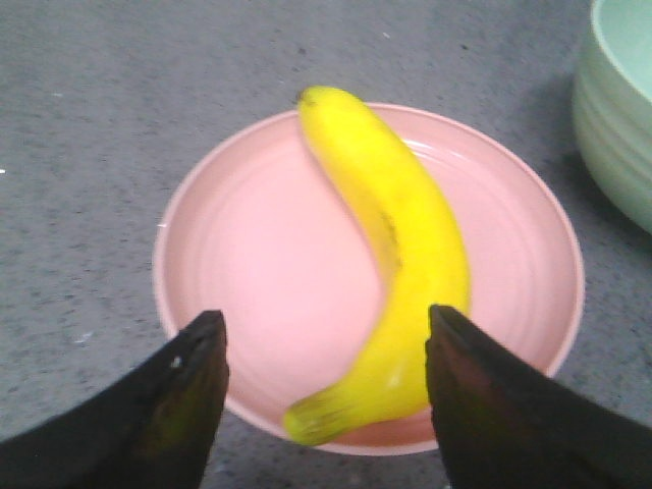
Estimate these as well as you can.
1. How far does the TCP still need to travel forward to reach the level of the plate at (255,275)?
13.1 cm
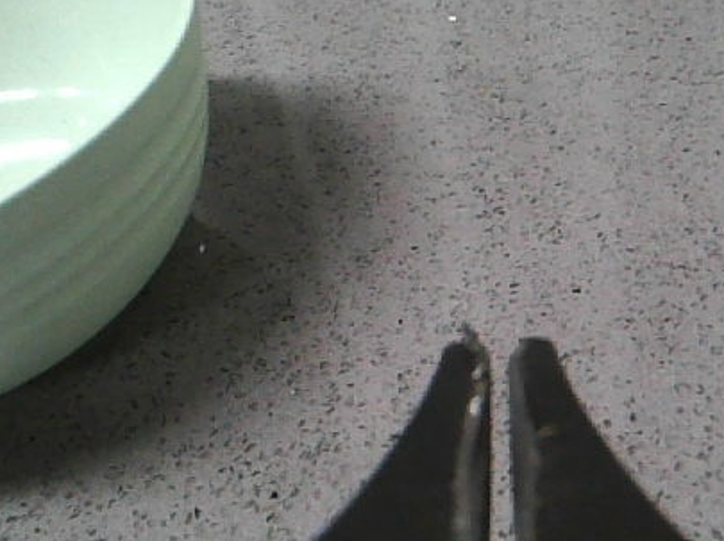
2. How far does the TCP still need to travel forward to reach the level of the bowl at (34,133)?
22.9 cm
